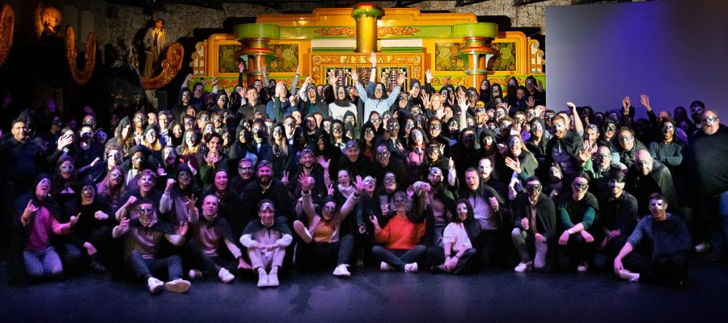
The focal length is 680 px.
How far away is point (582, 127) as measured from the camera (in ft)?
24.2

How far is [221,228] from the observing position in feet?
18.7

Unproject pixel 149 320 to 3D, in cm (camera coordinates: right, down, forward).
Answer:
(-141, 104, 446)

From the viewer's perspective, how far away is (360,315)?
4551 millimetres

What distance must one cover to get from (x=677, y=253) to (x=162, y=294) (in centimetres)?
396

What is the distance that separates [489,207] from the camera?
243 inches

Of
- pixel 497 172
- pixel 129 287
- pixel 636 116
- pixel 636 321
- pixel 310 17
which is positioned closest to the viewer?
pixel 636 321

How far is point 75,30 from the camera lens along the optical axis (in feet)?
37.8

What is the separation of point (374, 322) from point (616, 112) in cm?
487

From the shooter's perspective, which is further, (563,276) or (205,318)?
(563,276)

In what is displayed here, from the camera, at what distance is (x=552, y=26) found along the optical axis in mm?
10289

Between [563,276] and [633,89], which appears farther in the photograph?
[633,89]

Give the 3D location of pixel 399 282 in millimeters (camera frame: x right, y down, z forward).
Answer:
(282, 968, 5441)

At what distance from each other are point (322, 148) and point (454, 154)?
4.50 ft

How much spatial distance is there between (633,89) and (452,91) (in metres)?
2.53

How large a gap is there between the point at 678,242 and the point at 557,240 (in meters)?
0.97

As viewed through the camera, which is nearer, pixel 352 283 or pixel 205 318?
pixel 205 318

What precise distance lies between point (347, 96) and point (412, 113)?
1121 mm

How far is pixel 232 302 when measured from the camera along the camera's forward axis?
4.88 m

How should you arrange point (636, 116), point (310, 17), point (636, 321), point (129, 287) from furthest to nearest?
point (310, 17)
point (636, 116)
point (129, 287)
point (636, 321)

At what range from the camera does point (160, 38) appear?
1302 centimetres

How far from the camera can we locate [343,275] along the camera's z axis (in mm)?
5594

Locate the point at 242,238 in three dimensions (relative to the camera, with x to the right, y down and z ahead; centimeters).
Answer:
(-100, 63, 557)
